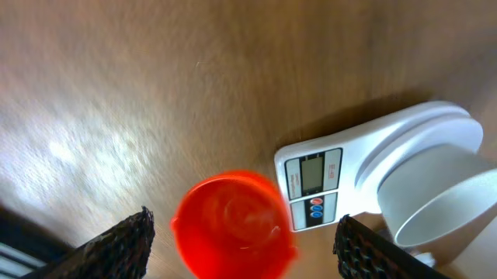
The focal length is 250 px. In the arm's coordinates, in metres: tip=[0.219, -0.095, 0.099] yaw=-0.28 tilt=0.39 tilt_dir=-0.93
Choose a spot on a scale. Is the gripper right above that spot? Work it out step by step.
Scale: pixel (335, 167)
Where the gripper would land: (198, 89)
Gap right in the picture ≈ 0.121 m
Gap up in the picture ≈ -0.092 m
Picture right, in the arm's axes = (cos(yaw), sin(yaw)) = (cos(-0.28), sin(-0.28)) = (0.961, -0.276)
Picture up, in the arm's axes = (-sin(yaw), cos(yaw)) = (0.276, 0.961)
Move = gap right × picture right + gap up × picture up = 0.121 × (0.961, -0.276) + (-0.092) × (0.276, 0.961) = (0.091, -0.122) m
New position = tip + move = (0.219, -0.095) + (0.091, -0.122) = (0.310, -0.217) m
Distance to move = √(0.091² + (-0.122)²) = 0.152 m
Lined up (within 0.02 m)? 0.152 ≥ 0.02, so no
